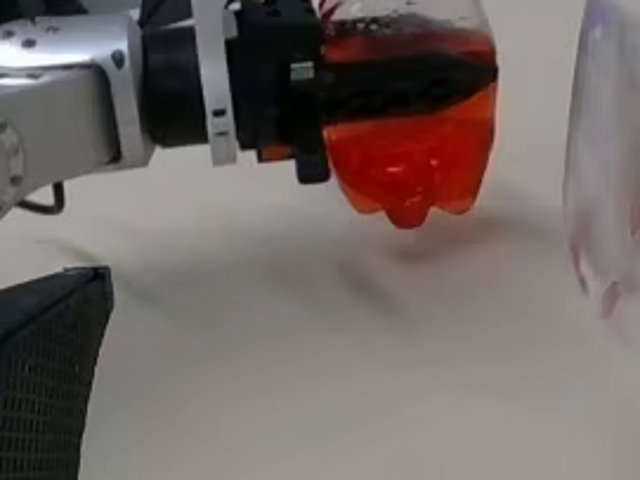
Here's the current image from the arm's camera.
Q: What's the distance from my viewpoint to the surface at x=121, y=60 in centimetres?
A: approximately 36 centimeters
Q: Camera-to-surface at x=308, y=301 range in centimetres?
A: approximately 41 centimeters
Q: Estimate the camera's range to the surface at x=395, y=86. Measure in centimetres.
A: approximately 37 centimeters
Q: For this image, determine the depth of the surface at x=386, y=133. Measure in centimetres.
A: approximately 38 centimeters
